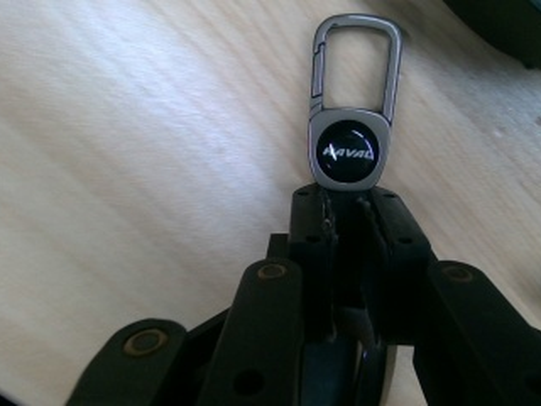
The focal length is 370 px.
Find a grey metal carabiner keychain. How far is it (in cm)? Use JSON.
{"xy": [349, 131], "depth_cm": 8.0}
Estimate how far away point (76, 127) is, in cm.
10.2
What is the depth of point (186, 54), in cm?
9.5
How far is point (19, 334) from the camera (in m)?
0.126
